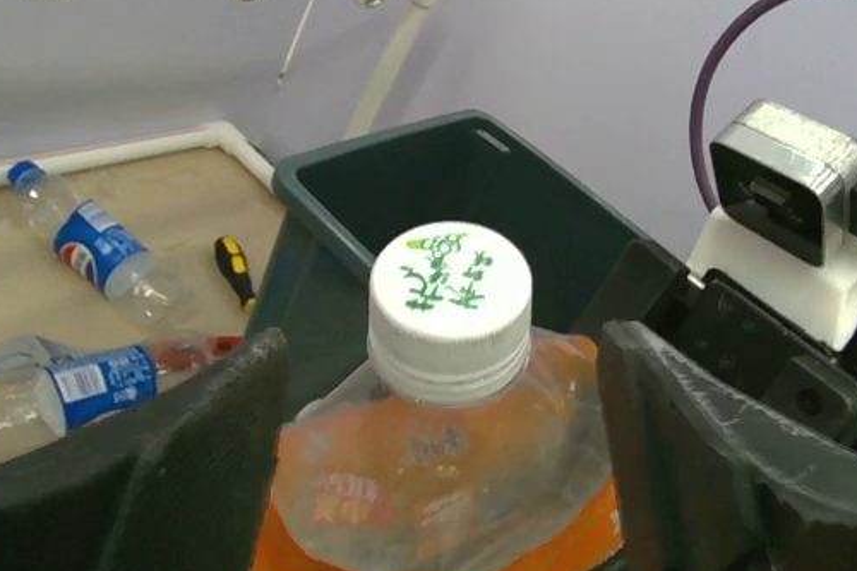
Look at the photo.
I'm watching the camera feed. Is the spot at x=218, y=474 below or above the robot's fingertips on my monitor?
below
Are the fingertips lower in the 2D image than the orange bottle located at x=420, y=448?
no
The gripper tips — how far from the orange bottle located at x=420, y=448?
0.9 inches
